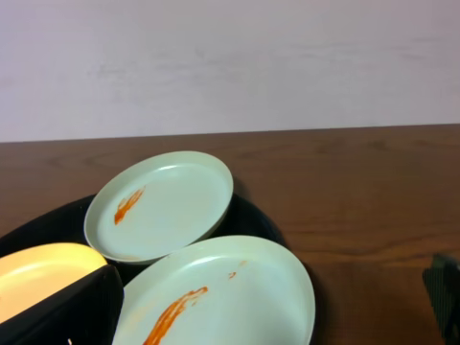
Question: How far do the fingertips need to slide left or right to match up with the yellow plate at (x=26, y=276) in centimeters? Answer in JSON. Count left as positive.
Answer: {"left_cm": 25.5}

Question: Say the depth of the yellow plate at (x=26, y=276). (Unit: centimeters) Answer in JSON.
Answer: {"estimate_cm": 32.6}

